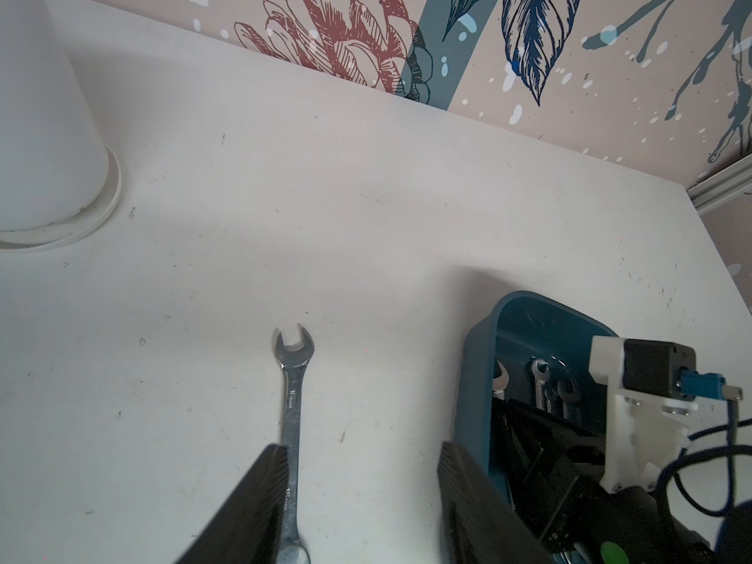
Checking: how far is the wrench near [294, 357] from my camera right now? Use a full sentence.
Answer: Judging by eye, the wrench near [294, 357] is 0.268 m from the camera.
Looking at the gripper, is the wrench near [294, 357] off to its left or its right? Tell me briefly.
Answer: Measured against the claw, the wrench near [294, 357] lies left.
